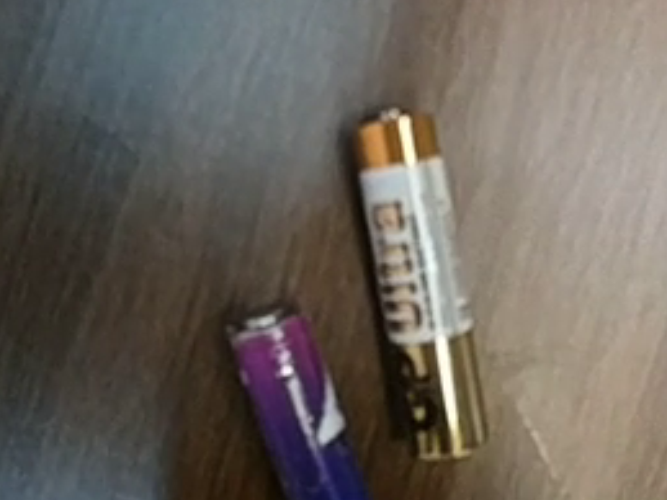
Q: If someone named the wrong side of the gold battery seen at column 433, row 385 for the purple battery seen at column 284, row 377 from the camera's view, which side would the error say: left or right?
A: right
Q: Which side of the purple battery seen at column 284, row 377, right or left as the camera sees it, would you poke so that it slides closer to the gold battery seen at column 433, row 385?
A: left
